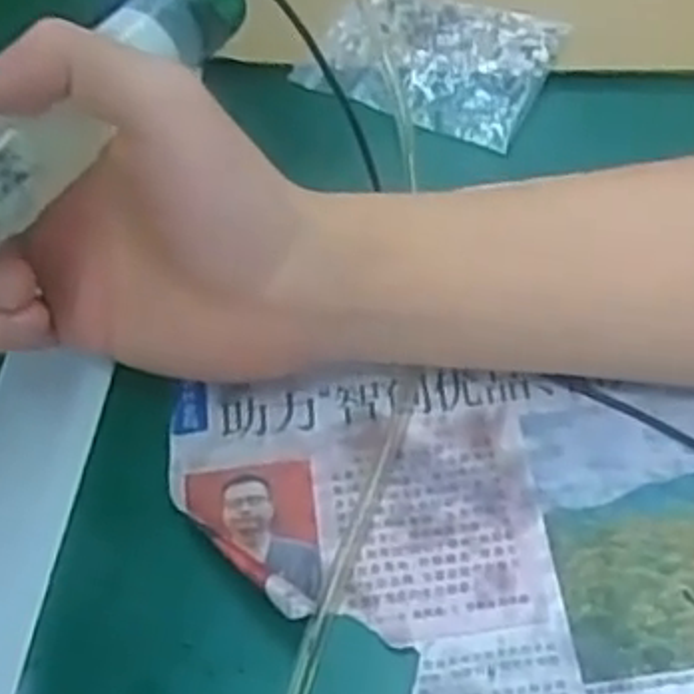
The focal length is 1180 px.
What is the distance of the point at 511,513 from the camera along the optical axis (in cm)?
36.0

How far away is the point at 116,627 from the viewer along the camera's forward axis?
0.346m

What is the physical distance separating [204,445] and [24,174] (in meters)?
0.104

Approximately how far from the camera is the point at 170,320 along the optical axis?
14.84 inches

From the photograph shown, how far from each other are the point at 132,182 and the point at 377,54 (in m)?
0.164

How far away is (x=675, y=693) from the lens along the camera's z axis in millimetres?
320

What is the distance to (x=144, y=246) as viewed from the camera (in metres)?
0.368

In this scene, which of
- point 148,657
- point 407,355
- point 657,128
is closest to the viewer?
point 148,657

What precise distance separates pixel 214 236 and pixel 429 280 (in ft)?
0.214

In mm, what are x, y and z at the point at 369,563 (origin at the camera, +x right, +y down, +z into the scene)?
(7, 65, 355)

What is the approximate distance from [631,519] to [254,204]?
14.7cm

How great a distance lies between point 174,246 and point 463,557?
12.8 cm

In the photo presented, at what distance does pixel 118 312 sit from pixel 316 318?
6.8cm

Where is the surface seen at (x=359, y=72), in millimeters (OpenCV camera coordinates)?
(6, -111, 487)

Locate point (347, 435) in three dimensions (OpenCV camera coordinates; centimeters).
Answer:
(0.0, 2.9, 38.4)

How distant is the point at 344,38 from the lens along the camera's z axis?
0.500 m

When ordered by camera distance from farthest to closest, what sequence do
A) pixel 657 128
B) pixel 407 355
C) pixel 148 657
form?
pixel 657 128, pixel 407 355, pixel 148 657

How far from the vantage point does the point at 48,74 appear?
1.086 feet

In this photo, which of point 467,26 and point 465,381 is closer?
point 465,381

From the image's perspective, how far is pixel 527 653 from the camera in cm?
33.2

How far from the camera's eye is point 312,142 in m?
0.482

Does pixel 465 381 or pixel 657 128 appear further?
pixel 657 128

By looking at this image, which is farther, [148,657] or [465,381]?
[465,381]
